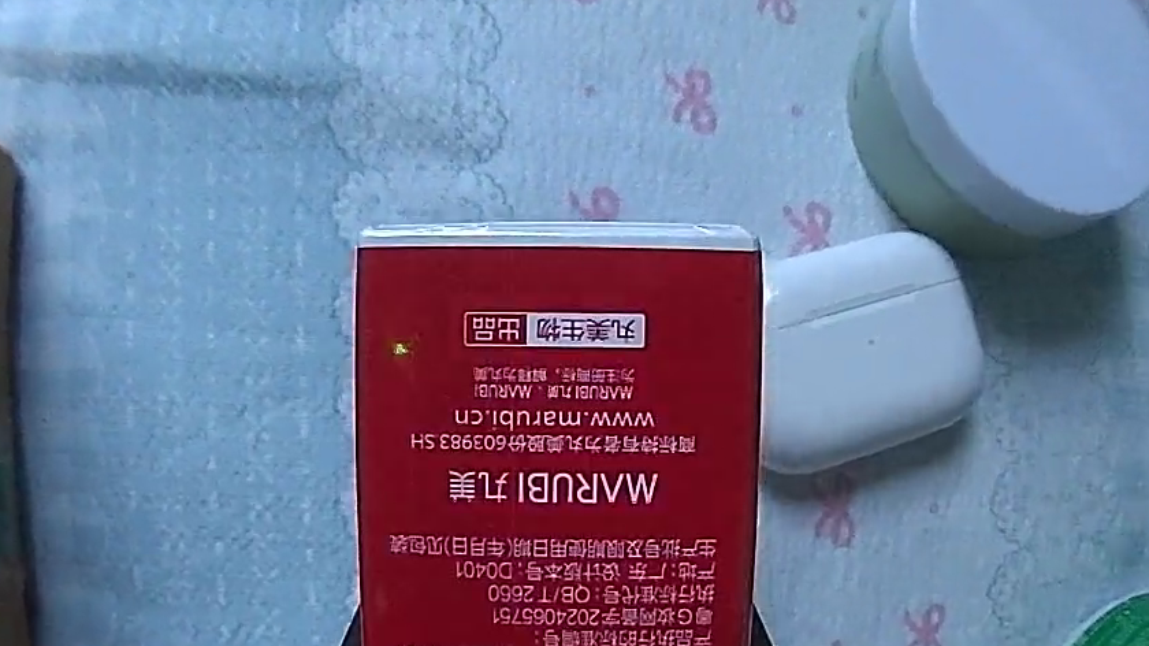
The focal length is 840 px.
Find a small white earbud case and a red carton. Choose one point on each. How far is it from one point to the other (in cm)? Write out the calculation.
Small white earbud case: pixel (874, 356), depth: about 16.1 cm
Red carton: pixel (556, 386), depth: about 7.9 cm
Difference in the image plane: about 6.4 cm
Depth difference = 16.1 - 7.9 = 8.2 cm
Straight-line distance = sqrt(difference in the image plane^2 + depth difference^2) = sqrt(6.4^2 + 8.2^2) = 10.4 cm
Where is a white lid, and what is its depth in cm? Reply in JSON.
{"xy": [1026, 84], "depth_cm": 14.5}
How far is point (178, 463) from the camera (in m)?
0.171
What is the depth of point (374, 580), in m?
0.079
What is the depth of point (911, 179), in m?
0.167
